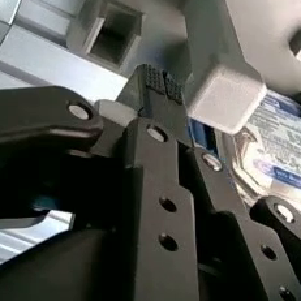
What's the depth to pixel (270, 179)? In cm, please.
About 27.8 centimeters.

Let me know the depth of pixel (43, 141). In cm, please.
Roughly 10.2 centimeters.

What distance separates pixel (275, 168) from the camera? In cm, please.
It's roughly 28.9 centimeters from the lens.

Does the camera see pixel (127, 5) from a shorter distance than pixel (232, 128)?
No.

